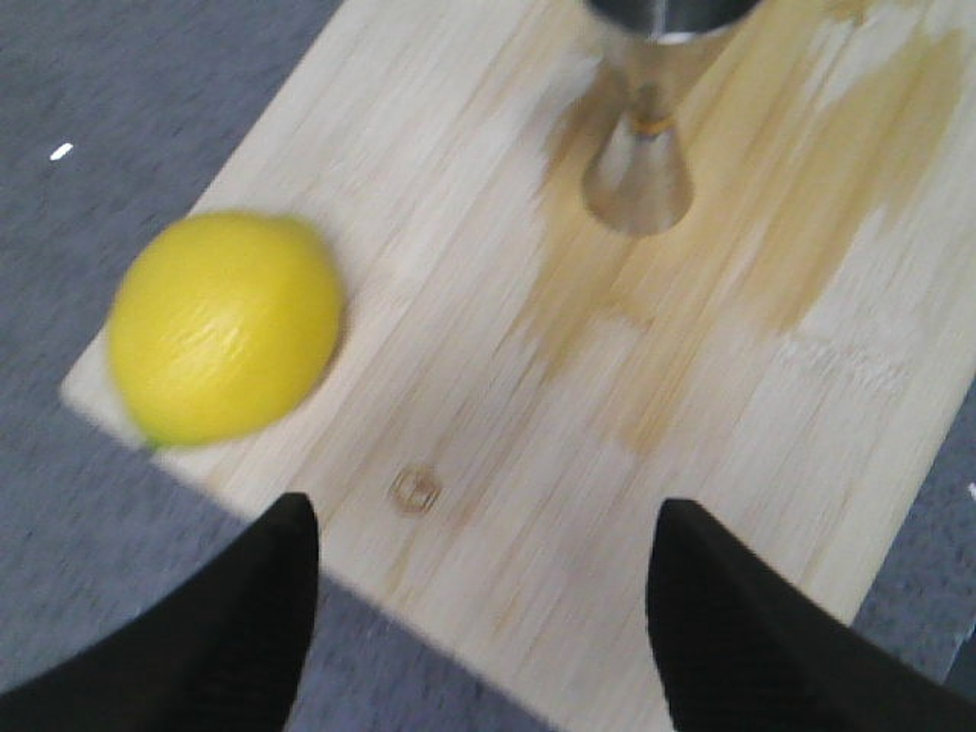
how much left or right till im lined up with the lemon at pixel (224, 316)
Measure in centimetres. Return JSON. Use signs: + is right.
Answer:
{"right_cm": -7.4}
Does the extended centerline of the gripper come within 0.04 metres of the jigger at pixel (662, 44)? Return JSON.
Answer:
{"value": false}
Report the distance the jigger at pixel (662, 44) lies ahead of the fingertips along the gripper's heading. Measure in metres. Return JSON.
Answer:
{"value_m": 0.084}
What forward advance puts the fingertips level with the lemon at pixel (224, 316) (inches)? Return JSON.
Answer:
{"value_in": 4.3}
